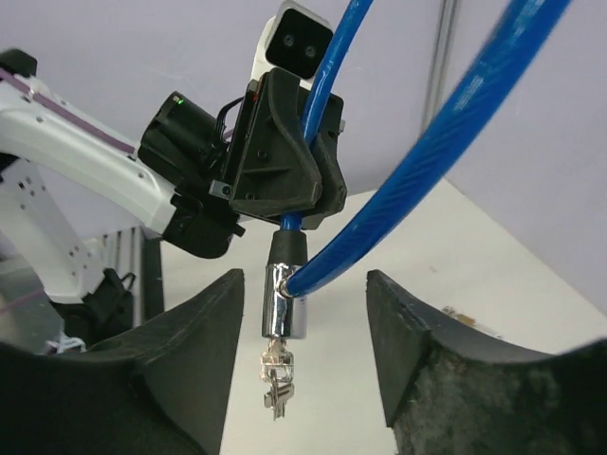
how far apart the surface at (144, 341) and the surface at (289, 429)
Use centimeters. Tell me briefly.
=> approx 48 centimeters
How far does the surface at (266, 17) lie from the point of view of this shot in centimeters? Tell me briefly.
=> 66 centimeters.
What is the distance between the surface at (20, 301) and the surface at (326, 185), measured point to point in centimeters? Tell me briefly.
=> Approximately 75 centimeters.
